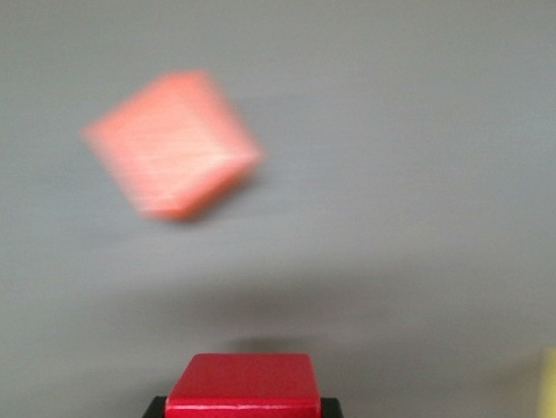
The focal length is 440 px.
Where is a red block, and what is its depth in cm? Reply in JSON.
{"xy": [174, 144], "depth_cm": 19.5}
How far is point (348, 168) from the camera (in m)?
0.25
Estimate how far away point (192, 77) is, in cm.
23.8
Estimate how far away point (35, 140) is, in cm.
23.4
